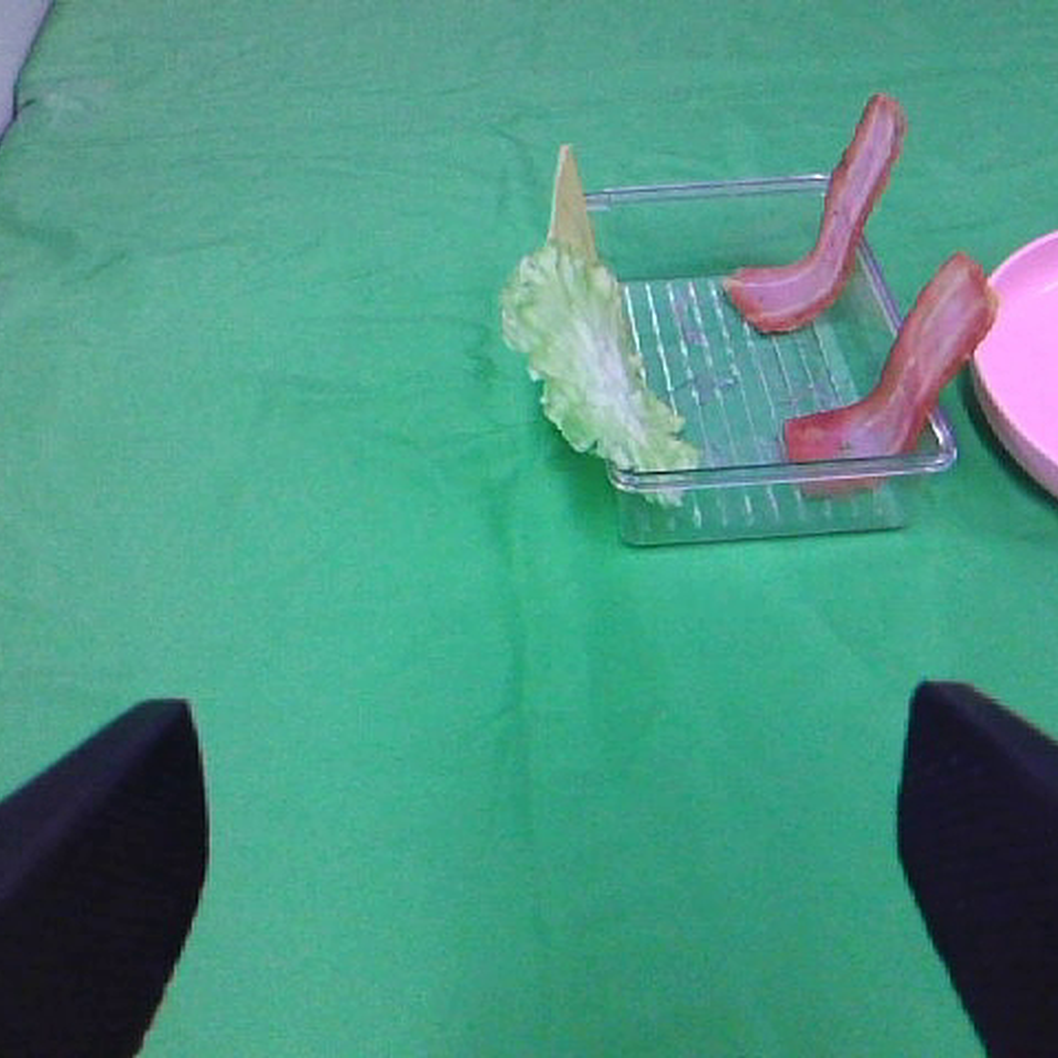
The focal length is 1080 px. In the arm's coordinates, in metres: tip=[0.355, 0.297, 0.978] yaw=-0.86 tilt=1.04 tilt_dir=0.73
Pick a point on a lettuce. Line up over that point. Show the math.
Lettuce: at (563, 309)
Going straight down, the gripper lands: below the image
Offset right in the image ≈ 0.006 m
Offset up in the image ≈ 0.278 m
Image right, in the arm's axes = (cos(yaw), sin(yaw)) = (cos(-0.86), sin(-0.86)) = (0.652, -0.758)
Image up, in the arm's axes = (-sin(yaw), cos(yaw)) = (0.758, 0.652)
Move = offset right · image right + offset up · image up = 0.006 · (0.652, -0.758) + 0.278 · (0.758, 0.652) = (0.215, 0.177) m
New position = tip + move = (0.355, 0.297) + (0.215, 0.177) = (0.570, 0.474) m
Distance to move = √(0.215² + 0.177²) = 0.278 m
Lined up already (within 0.02 m)? 0.278 ≥ 0.02, so no
